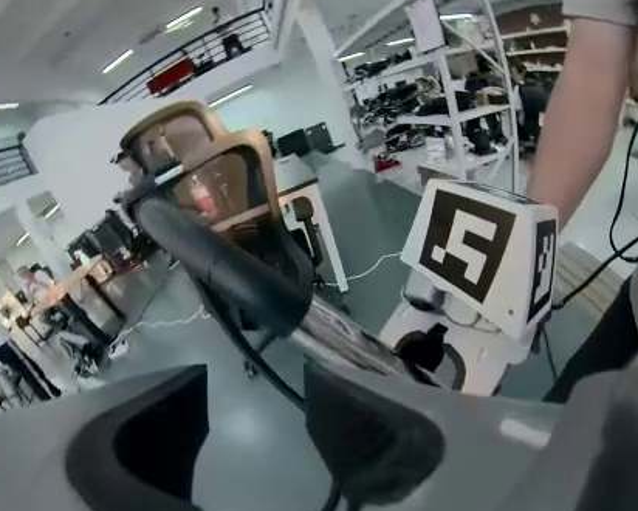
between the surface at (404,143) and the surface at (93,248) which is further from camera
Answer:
the surface at (93,248)
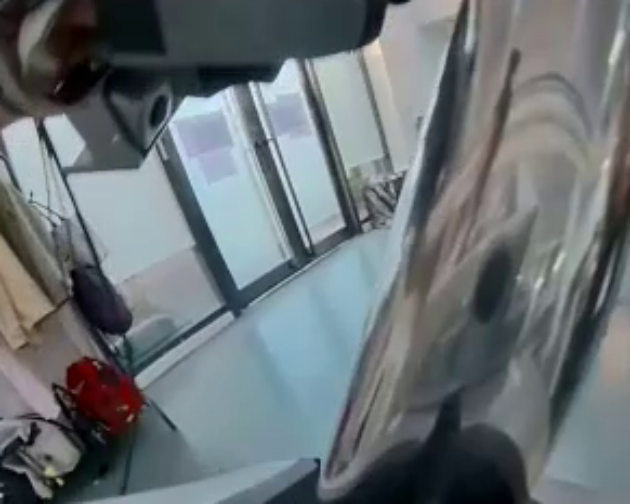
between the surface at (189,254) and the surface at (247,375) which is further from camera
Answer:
the surface at (189,254)
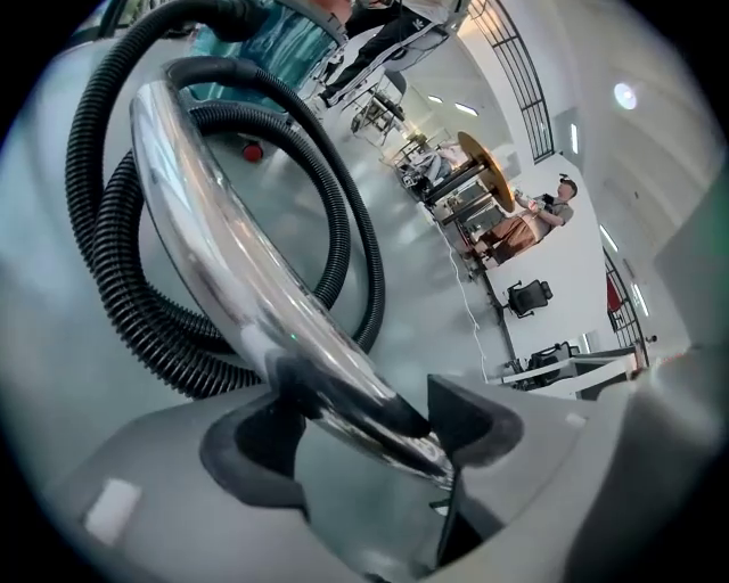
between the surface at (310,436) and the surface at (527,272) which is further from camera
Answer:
the surface at (527,272)
